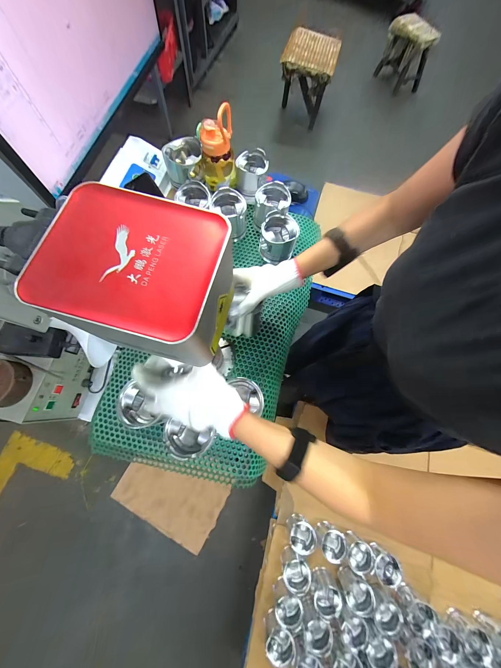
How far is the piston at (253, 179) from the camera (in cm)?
69.2
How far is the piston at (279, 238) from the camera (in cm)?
60.2
